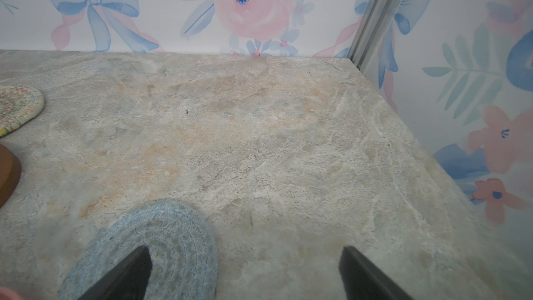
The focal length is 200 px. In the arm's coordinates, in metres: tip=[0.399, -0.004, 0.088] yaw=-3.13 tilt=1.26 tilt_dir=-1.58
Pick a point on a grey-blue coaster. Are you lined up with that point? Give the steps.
Grey-blue coaster: at (163, 225)
Spot straight below the gripper: (242, 295)
Offset right in the image ≈ -0.069 m
Offset up in the image ≈ 0.045 m
Image right, in the arm's axes = (cos(yaw), sin(yaw)) = (cos(-3.13), sin(-3.13)) = (-1.000, -0.012)
Image up, in the arm's axes = (-sin(yaw), cos(yaw)) = (0.012, -1.000)
Move = offset right × image right + offset up × image up = -0.069 × (-1.000, -0.012) + 0.045 × (0.012, -1.000) = (0.070, -0.044) m
Target = tip + move = (0.399, -0.004) + (0.070, -0.044) = (0.469, -0.048) m
Distance to move = √(0.070² + (-0.044)²) = 0.083 m
Lined up (within 0.02 m)? 0.083 ≥ 0.02, so no
